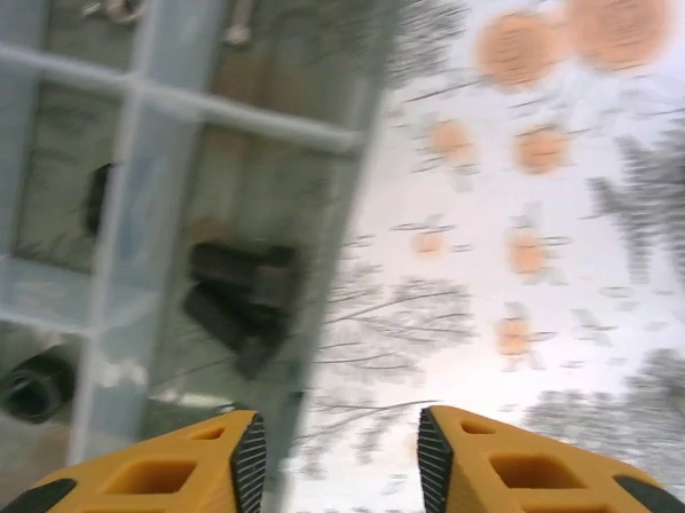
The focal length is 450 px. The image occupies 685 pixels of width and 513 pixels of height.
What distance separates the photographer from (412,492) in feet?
0.661

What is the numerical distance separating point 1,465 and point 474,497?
0.737 ft

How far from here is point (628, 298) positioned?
19.2 centimetres

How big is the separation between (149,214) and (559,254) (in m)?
0.160

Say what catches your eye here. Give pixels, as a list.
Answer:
- dark ring (34, 384)

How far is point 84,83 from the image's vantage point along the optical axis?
0.174m

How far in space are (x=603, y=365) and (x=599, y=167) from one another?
0.277 ft

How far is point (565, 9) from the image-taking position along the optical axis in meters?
0.175

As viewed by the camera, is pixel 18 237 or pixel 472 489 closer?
pixel 472 489

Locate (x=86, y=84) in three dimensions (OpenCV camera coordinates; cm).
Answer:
(-10.0, -6.8, 17.4)

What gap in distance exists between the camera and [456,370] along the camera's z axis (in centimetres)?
19.4

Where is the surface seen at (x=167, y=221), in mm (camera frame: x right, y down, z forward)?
(-66, -13, 168)

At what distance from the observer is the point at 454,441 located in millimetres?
73

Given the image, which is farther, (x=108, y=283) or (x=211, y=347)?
(x=211, y=347)

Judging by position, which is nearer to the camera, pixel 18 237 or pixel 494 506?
pixel 494 506

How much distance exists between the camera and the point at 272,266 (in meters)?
0.163

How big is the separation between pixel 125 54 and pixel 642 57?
0.201 metres

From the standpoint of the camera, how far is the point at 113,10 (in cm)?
17.0
